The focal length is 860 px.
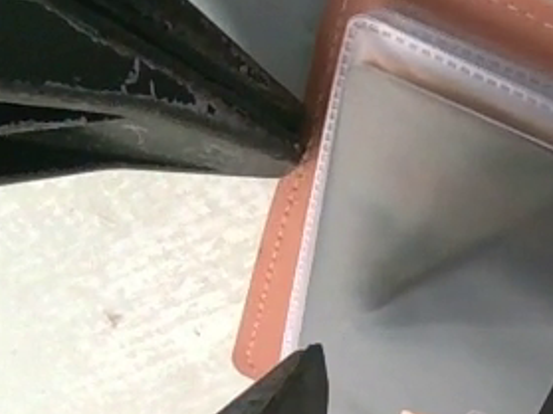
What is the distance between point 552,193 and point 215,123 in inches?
1.99

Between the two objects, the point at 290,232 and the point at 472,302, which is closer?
the point at 472,302

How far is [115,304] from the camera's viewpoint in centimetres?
20.8

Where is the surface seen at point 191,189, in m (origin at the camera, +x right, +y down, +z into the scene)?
(-0.016, -0.003, 0.179)

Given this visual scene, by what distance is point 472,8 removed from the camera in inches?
5.01

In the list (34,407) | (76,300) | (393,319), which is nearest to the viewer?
(393,319)

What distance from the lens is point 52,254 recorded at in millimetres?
209

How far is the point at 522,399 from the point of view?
147 millimetres

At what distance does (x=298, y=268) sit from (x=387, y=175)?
0.03 m

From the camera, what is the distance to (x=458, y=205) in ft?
0.44

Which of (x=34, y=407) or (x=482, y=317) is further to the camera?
(x=34, y=407)

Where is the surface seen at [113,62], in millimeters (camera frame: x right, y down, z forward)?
(-19, -17, 112)

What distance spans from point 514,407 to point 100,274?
0.10 m

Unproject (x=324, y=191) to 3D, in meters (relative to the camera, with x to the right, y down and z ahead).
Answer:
(0.009, -0.003, 0.146)

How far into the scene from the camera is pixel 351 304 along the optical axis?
155mm

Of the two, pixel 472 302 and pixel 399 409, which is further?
pixel 399 409

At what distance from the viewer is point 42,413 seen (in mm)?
247

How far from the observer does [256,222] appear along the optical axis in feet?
0.57

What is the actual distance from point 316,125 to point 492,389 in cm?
5.6

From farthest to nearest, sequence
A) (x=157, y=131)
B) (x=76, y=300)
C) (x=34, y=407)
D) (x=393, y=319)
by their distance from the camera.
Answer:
(x=34, y=407) → (x=76, y=300) → (x=393, y=319) → (x=157, y=131)

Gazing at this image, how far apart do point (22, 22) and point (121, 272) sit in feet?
0.34

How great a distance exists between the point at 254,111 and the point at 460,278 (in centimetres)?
4.3

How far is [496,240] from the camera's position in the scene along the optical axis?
0.440 feet
